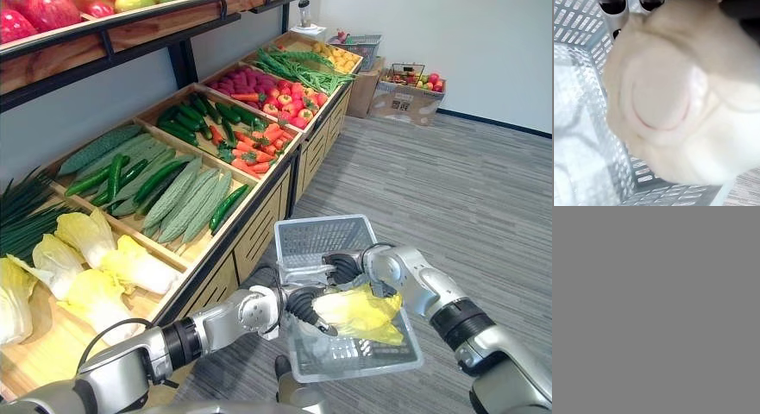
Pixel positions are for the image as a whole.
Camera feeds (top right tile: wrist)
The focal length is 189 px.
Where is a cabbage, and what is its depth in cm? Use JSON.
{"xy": [685, 94], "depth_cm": 7.0}
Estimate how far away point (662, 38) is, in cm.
7.4
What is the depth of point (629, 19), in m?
0.088
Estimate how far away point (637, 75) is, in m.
0.079
